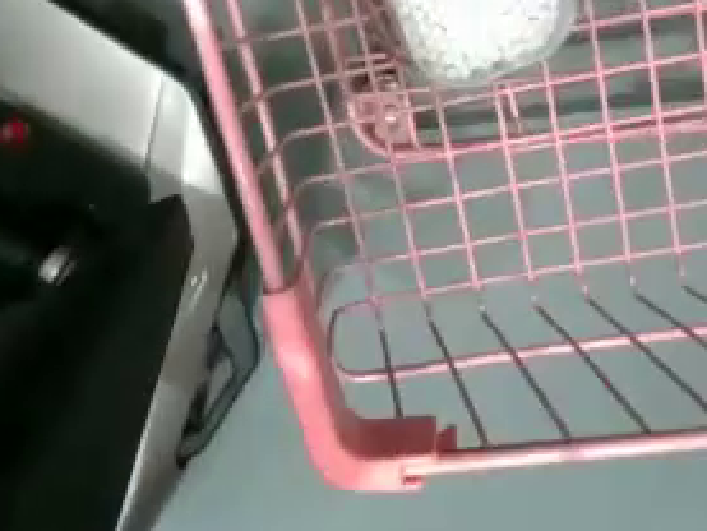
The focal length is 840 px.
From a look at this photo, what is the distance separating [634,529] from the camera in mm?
1055

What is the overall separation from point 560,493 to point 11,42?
0.793 meters

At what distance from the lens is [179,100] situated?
0.792 meters

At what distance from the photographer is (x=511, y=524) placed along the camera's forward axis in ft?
3.507

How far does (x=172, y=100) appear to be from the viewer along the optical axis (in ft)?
2.592

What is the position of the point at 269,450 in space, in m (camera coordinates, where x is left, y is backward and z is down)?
(0.104, -1.062, 0.230)

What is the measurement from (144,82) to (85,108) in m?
0.057

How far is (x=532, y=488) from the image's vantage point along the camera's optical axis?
104.9cm

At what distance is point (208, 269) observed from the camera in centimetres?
84.0

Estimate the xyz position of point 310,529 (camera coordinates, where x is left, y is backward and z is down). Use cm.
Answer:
(5.6, -109.9, 34.2)

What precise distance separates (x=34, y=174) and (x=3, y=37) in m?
0.124

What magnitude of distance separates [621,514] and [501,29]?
0.889 meters

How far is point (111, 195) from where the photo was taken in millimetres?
806

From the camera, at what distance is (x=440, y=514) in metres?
1.073

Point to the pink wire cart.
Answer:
[225,100]

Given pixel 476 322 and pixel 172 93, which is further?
pixel 476 322
